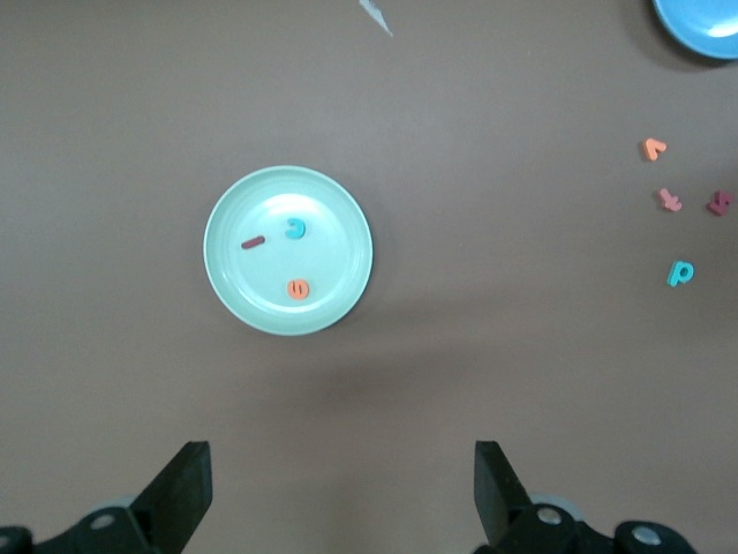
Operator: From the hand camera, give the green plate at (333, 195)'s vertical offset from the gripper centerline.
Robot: Offset is 13.1 cm up.
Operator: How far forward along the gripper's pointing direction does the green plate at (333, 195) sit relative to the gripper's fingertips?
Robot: About 37.3 cm.
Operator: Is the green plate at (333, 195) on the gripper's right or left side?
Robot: My answer: left.
